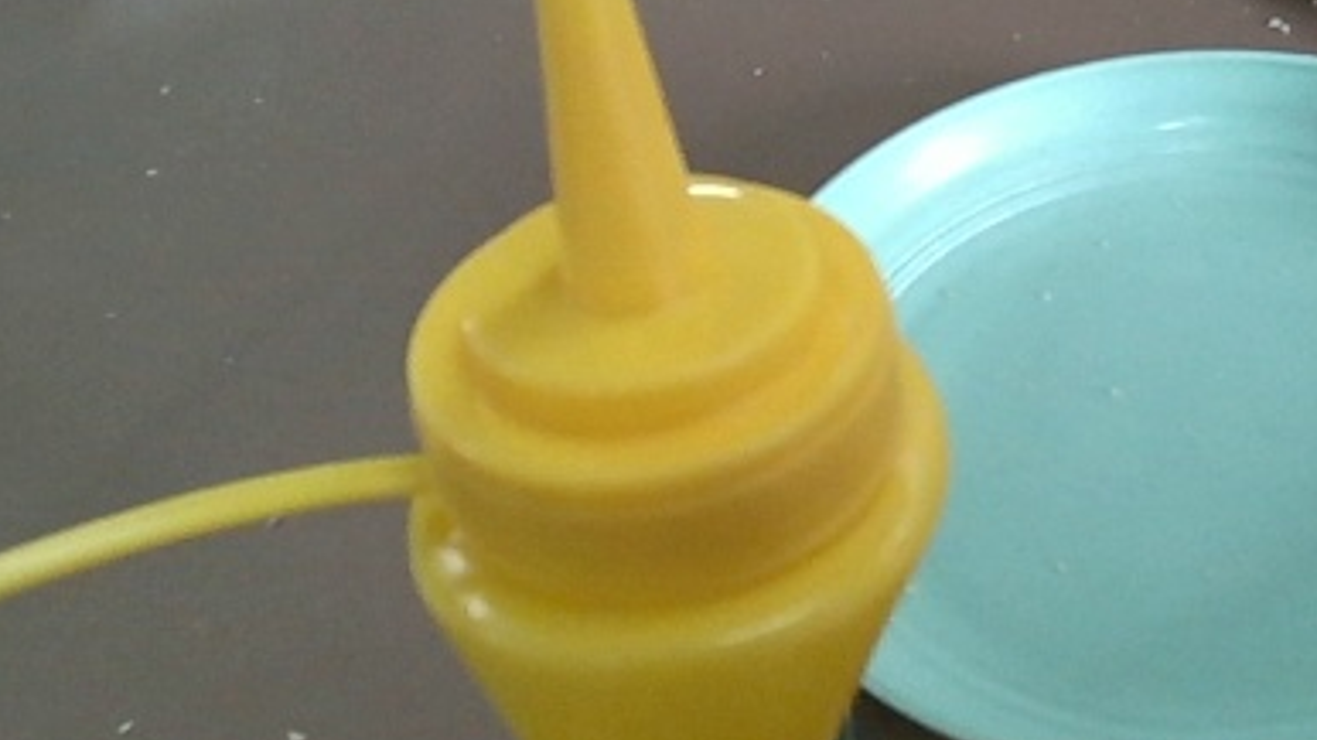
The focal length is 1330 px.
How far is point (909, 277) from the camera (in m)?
0.324
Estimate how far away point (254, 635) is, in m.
0.293
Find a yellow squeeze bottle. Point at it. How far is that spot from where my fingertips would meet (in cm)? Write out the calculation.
Where the fingertips would meet: pixel (761, 732), depth ≈ 16.4 cm
Yellow squeeze bottle: pixel (684, 424), depth ≈ 8.6 cm
Forward = object depth - fingertip depth = 8.6 - 16.4 = -7.8 cm
Right of the fingertips ≈ 0.0 cm
Down from the fingertips ≈ -4.9 cm
Straight-line distance = √(forward² + right² + down²) = √((-7.8)² + 0.0² + (-4.9)²) = 9.2 cm
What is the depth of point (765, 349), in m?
0.088
